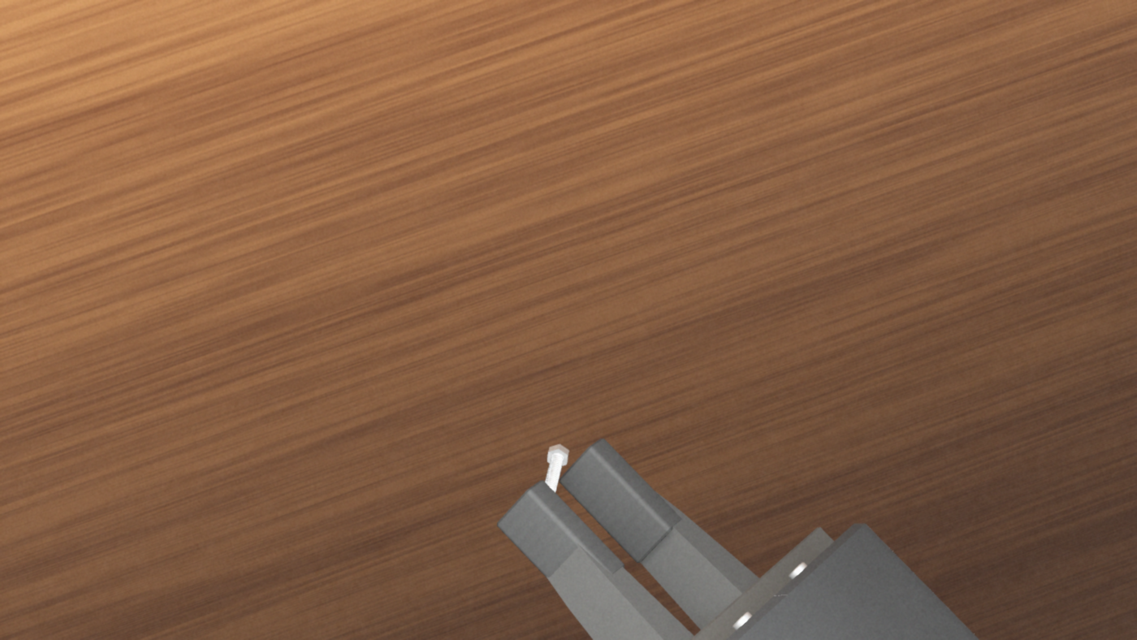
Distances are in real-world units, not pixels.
how far apart point <362, 482> and point <716, 581>
Tell me briefly.
Just about 0.258 m.

What's the camera depth reading for point <716, 581>? Tell me briefly.
About 0.724 m.

Say which is nearer to the lens: point <15, 104> or point <960, 607>. Tell me briefly.
The closer one is point <15, 104>.

